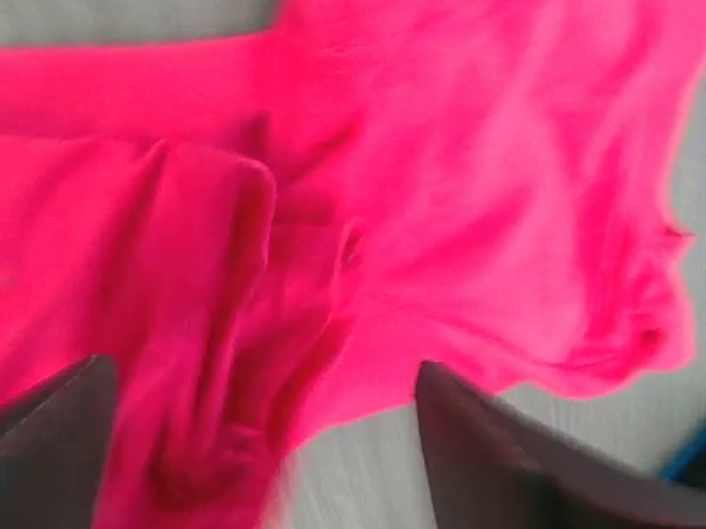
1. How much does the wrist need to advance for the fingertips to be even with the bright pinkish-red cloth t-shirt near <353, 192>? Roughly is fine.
The bright pinkish-red cloth t-shirt near <353, 192> is 8 cm ahead.
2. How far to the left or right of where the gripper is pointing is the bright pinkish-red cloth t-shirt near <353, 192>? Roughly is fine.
Probably 3 cm to the right.
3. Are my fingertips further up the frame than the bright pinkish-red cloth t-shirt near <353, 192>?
No.
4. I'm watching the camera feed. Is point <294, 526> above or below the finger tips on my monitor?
In the picture, point <294, 526> is below the finger tips.
